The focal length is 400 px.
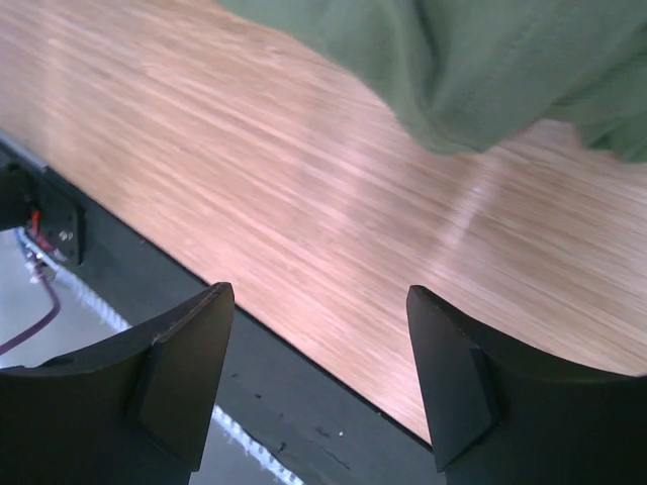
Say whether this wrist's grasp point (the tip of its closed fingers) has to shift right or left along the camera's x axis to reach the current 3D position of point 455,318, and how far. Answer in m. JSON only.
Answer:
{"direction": "right", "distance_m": 0.037}

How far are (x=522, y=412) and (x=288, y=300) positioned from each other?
204 millimetres

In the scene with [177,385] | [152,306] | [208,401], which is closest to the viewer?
[177,385]

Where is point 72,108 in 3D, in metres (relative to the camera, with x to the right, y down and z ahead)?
(-0.216, -0.114, 0.335)

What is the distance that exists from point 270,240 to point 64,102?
0.792 feet

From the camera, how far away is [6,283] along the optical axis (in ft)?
1.759

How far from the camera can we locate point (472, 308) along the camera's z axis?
0.192m

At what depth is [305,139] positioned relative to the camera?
0.706 ft

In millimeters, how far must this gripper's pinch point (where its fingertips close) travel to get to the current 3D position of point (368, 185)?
75

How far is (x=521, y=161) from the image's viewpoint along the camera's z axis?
0.528 feet

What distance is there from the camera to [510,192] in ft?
0.547

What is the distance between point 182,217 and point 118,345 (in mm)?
225

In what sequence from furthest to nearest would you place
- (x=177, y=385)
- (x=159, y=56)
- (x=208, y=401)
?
(x=159, y=56) → (x=208, y=401) → (x=177, y=385)

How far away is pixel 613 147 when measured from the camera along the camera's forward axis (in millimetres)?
140

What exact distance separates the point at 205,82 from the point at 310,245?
0.120 m

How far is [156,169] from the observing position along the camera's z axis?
0.295 m

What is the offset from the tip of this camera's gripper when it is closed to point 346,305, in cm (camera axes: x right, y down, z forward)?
(1.5, 2.0, 8.5)

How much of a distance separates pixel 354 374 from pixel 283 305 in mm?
63

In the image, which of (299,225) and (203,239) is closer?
(299,225)

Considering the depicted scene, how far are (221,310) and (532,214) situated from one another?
0.130 metres

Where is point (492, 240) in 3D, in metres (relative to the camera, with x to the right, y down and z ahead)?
(0.075, 0.000, 0.177)

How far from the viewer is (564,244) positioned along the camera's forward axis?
0.162 meters

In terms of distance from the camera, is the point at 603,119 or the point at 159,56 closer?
the point at 603,119

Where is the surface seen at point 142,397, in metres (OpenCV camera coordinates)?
(-0.036, 0.030, 0.077)

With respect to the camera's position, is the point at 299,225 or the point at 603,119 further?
the point at 299,225

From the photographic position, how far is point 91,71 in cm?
30.4

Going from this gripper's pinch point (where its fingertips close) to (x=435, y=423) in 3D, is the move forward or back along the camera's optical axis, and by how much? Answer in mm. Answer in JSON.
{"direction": "back", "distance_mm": 38}
